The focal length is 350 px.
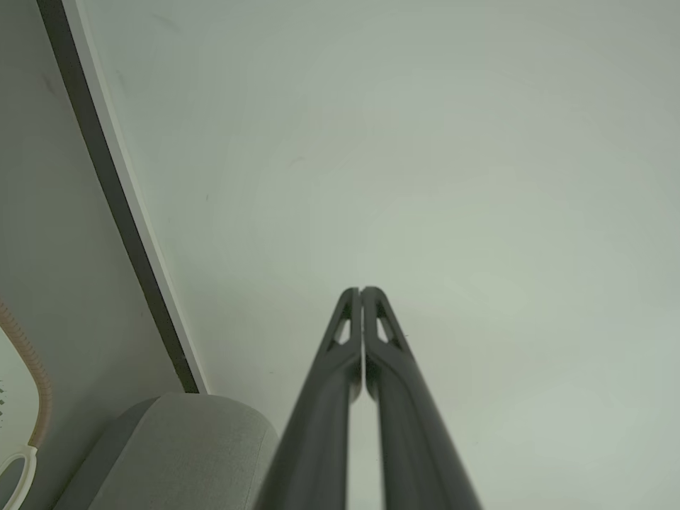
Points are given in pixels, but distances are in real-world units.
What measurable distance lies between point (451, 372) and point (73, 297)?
0.828 m

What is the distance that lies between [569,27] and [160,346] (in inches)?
40.90

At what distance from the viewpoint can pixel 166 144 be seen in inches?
24.68

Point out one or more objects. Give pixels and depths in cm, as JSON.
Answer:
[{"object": "grey seat", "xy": [183, 452], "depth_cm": 57.8}]

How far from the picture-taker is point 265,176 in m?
0.642

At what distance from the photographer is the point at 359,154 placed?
0.609m

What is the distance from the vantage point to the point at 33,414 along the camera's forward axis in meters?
0.391

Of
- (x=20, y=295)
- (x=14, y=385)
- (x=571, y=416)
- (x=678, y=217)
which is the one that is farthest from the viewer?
(x=571, y=416)

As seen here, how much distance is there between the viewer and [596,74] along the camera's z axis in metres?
0.514

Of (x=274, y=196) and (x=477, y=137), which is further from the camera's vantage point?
(x=274, y=196)

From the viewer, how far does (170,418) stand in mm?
638

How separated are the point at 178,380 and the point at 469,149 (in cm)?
92.2

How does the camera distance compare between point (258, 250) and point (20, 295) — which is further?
point (258, 250)

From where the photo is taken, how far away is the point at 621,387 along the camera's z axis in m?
0.840

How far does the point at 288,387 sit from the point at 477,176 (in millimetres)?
709

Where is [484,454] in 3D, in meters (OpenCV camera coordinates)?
(0.455, 0.629, 1.032)

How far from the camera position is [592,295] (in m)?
0.710

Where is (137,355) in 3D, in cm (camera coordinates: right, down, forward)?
(-45.9, 22.8, 78.6)
